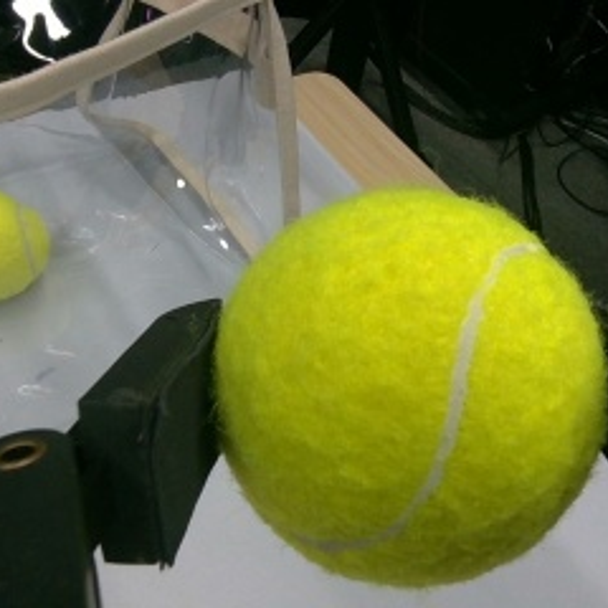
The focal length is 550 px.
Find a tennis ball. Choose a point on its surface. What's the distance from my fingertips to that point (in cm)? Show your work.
Where the fingertips would meet: pixel (399, 335), depth: about 11.2 cm
Tennis ball: pixel (411, 361), depth: about 7.0 cm
Forward = object depth - fingertip depth = 7.0 - 11.2 = -4.2 cm
Right of the fingertips: about -0.2 cm
Down from the fingertips: about 0.1 cm
Distance = sqrt(forward^2 + right^2 + down^2) = sqrt((-4.2)^2 + (-0.2)^2 + 0.1^2) = 4.2 cm
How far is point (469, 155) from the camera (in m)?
1.584
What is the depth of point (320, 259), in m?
0.077
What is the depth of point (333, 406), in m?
0.071
